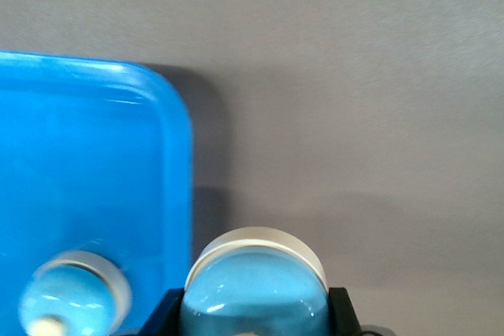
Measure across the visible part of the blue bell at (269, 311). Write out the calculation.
Actual size ≈ 5.2 cm
Opposite edges: (181, 311), (328, 311)
Size in pixels = 328 − 181 = 147 px
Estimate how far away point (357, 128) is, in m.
0.22
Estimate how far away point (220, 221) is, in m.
0.24
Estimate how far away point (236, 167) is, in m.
0.23
